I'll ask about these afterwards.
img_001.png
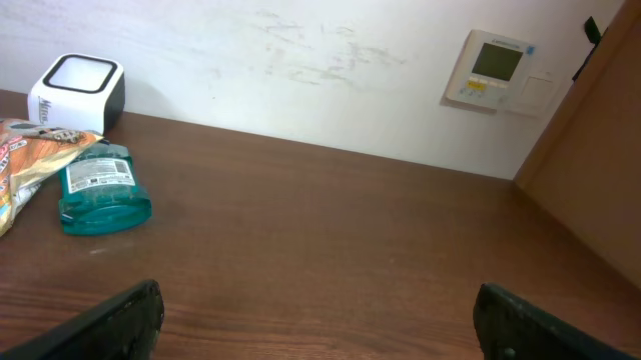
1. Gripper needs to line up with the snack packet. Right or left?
left
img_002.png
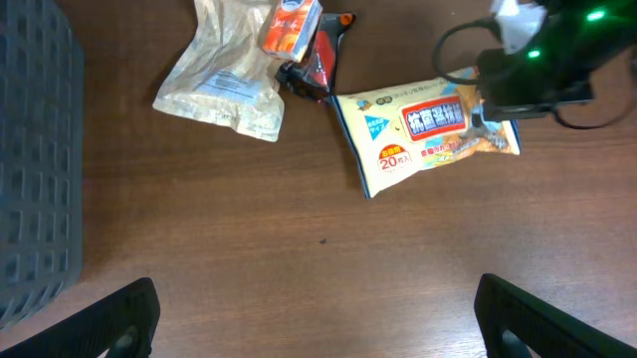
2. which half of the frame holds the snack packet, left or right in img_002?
right
